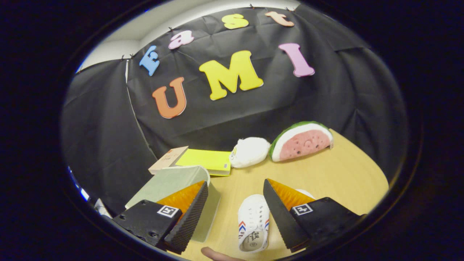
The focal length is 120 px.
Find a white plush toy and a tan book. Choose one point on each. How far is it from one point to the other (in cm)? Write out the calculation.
White plush toy: at (250, 151), depth ≈ 46.9 cm
Tan book: at (168, 160), depth ≈ 51.8 cm
Offset in the image plane ≈ 41.5 cm
Depth offset = 51.8 − 46.9 = 4.9 cm
Straight-line distance = √(offset in the image plane² + depth offset²) = √(41.5² + 4.9²) = 41.8 cm
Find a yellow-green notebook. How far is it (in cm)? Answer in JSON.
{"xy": [206, 160], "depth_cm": 51.9}
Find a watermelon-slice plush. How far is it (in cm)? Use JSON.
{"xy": [303, 140], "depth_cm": 40.9}
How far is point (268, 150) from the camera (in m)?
0.490
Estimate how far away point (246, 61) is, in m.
0.575
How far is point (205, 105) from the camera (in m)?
0.709
